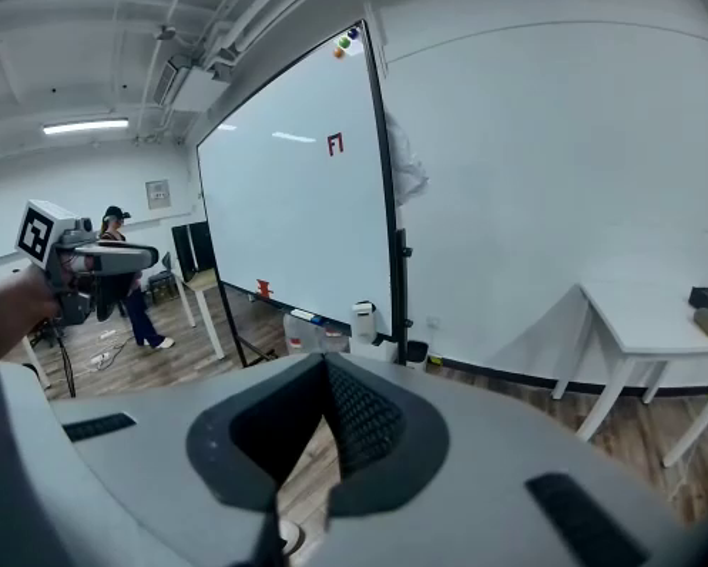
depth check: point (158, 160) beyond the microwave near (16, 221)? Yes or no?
I can't see the microwave here.
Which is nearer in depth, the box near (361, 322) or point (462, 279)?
The nearer one is the box near (361, 322).
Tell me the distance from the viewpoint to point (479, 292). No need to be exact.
About 1.3m from the camera.
